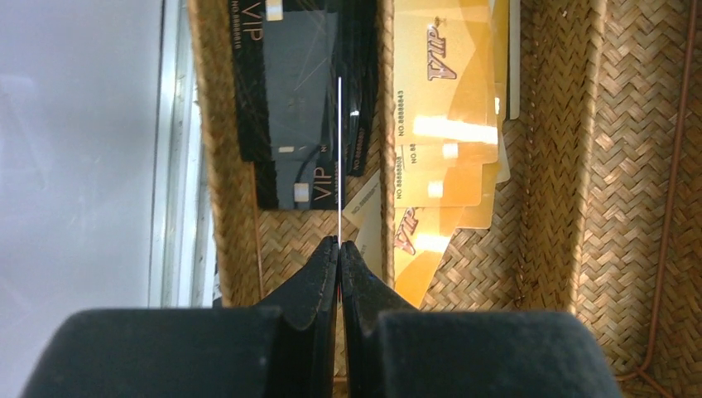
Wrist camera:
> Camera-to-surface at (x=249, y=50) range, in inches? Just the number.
7.6
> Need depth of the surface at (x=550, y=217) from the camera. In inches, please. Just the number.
7.2
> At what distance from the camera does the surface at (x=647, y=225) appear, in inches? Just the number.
8.3
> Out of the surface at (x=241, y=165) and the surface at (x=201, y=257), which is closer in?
surface at (x=241, y=165)
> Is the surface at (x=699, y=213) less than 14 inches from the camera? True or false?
true
